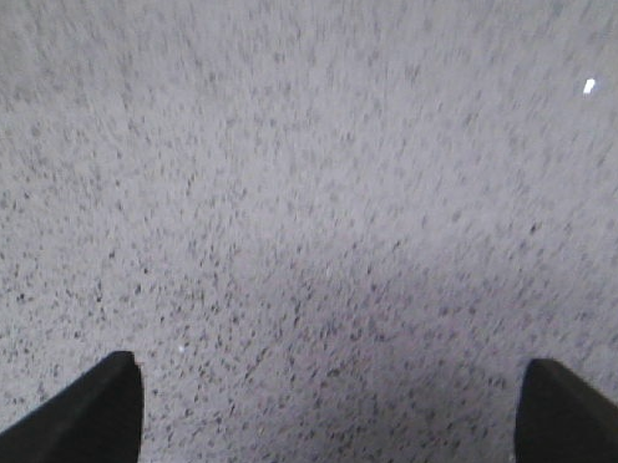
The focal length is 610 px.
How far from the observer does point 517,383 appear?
0.243 m

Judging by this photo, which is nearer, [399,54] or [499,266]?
[499,266]

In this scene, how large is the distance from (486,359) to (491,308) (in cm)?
2.1

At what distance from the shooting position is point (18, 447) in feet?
0.267

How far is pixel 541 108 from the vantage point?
27.9 centimetres

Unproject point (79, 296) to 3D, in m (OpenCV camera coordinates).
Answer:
(-0.098, 0.028, 0.269)

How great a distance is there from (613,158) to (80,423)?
252 millimetres

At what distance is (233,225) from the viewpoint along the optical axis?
10.77 inches

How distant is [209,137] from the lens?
0.288 metres

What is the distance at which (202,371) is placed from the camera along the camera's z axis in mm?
255

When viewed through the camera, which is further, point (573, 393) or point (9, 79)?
point (9, 79)

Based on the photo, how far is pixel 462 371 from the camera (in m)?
0.246

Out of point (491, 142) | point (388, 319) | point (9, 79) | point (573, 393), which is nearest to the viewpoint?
point (573, 393)

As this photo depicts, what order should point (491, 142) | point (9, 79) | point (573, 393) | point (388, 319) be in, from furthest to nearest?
point (9, 79) > point (491, 142) > point (388, 319) > point (573, 393)

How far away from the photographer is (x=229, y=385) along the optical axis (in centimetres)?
25.3

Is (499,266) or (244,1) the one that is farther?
(244,1)

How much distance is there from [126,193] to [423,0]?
170 mm

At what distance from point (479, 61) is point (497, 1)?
0.115 feet

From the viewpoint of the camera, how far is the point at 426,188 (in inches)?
10.70

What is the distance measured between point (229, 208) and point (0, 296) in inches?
4.10

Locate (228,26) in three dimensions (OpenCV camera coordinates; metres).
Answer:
(-0.040, -0.101, 0.306)

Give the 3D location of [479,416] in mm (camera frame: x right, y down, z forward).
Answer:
(67, 73, 241)

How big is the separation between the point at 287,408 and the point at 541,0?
0.226 m
